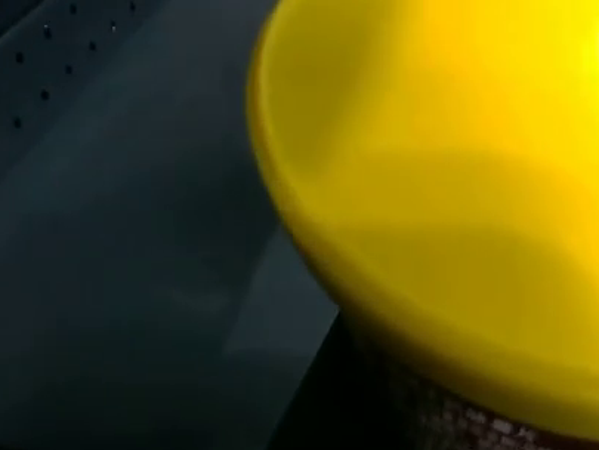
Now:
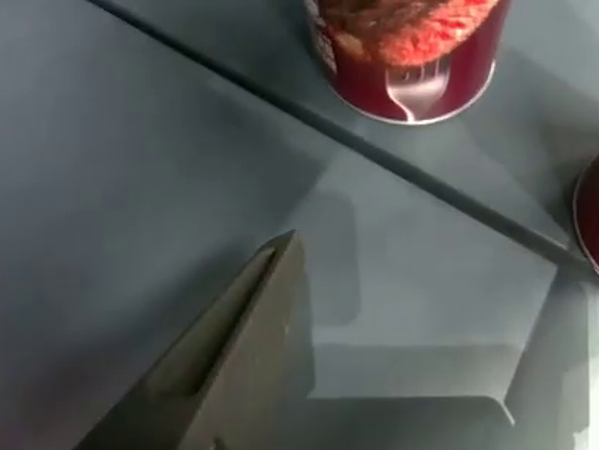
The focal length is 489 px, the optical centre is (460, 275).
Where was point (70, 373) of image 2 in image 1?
out of view
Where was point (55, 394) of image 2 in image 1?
out of view
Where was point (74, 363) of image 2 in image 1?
out of view
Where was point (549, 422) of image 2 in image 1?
out of view
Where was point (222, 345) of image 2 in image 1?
on the gripper
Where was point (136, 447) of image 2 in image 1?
on the gripper
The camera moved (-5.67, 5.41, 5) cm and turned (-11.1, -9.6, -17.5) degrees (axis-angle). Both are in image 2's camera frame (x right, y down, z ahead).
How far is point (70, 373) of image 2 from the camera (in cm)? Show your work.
Match in image 1: out of view, so can't triangulate
Depth ≈ 14.3 cm
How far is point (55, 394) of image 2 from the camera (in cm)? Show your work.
Match in image 1: out of view, so can't triangulate
Depth ≈ 14.1 cm
